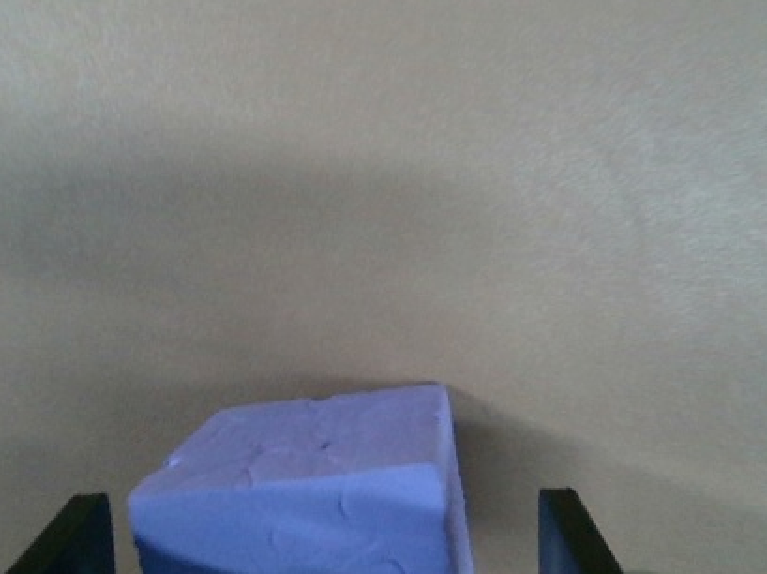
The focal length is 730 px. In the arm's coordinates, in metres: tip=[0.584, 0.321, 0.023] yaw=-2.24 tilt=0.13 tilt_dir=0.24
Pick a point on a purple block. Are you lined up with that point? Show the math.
Purple block: pixel (302, 526)
Going straight down, the gripper lands at: (328, 501)
Offset right in the picture ≈ 0.003 m
Offset up in the picture ≈ 0.011 m, after correcting for the viewing angle (in raw pixels, the point is below the landing spot)
Picture right, in the arm's axes = (cos(yaw), sin(yaw)) = (cos(-2.24), sin(-2.24)) = (-0.620, -0.784)
Picture up, in the arm's axes = (-sin(yaw), cos(yaw)) = (0.784, -0.620)
Move = offset right × picture right + offset up × picture up = 0.003 × (-0.620, -0.784) + 0.011 × (0.784, -0.620) = (0.007, -0.009) m
Target = tip + move = (0.584, 0.321) + (0.007, -0.009) = (0.591, 0.312) m
Length of the move = √(0.007² + (-0.009)²) = 0.011 m
Lined up (within 0.02 m)? 0.011 < 0.02, so yes
